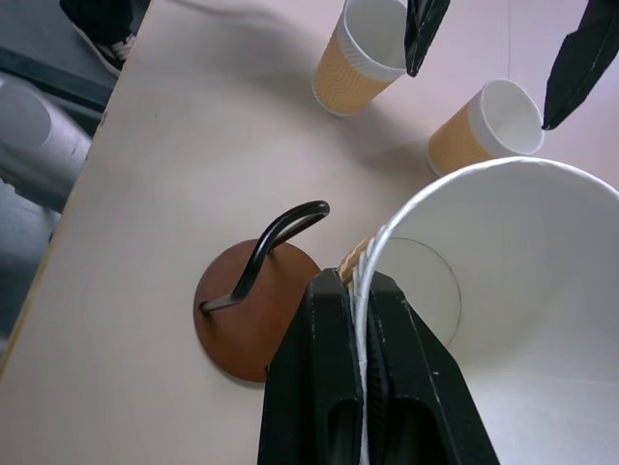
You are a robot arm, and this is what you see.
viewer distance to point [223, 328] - 10.5 in
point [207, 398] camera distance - 10.3 in
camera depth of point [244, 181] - 12.1 in
